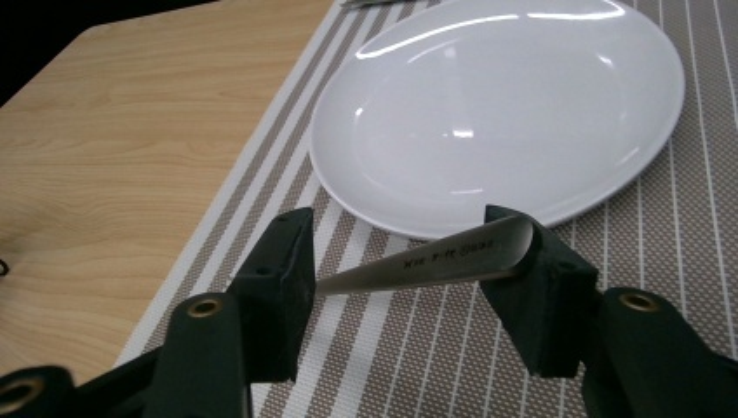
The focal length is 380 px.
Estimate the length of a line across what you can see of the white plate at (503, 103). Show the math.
Actual size ≈ 19.3 cm
Edge pixels: (314, 119), (676, 119)
Apparent size = 676 − 314 = 362 px
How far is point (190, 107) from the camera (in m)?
0.356
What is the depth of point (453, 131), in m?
0.229
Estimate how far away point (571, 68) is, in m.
0.225
